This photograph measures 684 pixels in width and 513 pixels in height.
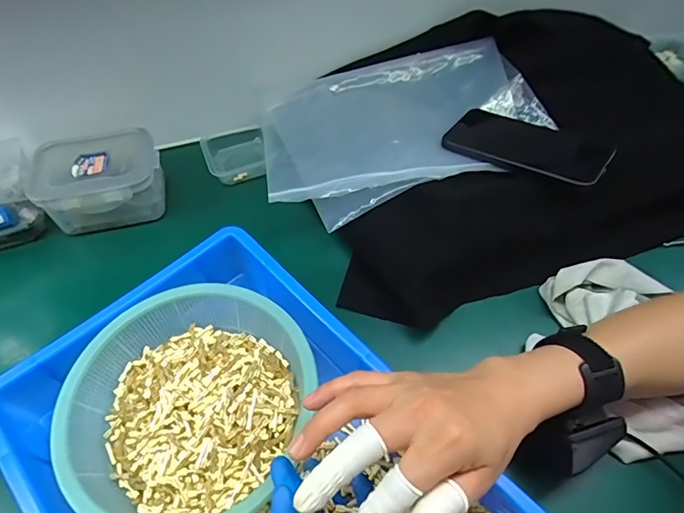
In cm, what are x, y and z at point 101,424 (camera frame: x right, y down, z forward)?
(-19.2, 13.4, 36.1)

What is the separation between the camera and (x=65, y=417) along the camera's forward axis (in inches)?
12.98

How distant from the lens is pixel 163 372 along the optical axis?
371 mm

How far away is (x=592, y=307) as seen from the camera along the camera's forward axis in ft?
1.40

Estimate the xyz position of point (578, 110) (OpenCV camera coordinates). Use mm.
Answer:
(389, -240, 745)

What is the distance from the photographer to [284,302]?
427 millimetres

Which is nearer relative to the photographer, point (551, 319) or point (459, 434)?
point (459, 434)

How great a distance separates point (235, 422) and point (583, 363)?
25.2 cm

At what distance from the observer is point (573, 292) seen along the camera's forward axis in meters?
0.43

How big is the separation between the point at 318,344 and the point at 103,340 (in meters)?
0.18

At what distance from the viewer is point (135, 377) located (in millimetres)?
384

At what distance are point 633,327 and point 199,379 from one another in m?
0.34

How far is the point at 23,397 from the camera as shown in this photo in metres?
0.36

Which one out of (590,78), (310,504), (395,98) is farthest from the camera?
(590,78)

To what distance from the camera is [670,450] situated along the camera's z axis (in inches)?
14.51

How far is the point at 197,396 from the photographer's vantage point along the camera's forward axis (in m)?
0.35

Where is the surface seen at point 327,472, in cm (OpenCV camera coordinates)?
(-0.8, 11.7, 24.5)

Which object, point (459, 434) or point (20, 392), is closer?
point (459, 434)

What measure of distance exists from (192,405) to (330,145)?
0.31 m

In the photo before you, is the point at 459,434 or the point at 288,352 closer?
the point at 459,434

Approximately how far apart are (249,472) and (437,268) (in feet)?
0.83

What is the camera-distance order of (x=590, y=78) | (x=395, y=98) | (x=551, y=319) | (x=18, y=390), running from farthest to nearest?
(x=590, y=78), (x=395, y=98), (x=551, y=319), (x=18, y=390)

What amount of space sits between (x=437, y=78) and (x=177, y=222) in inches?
14.53
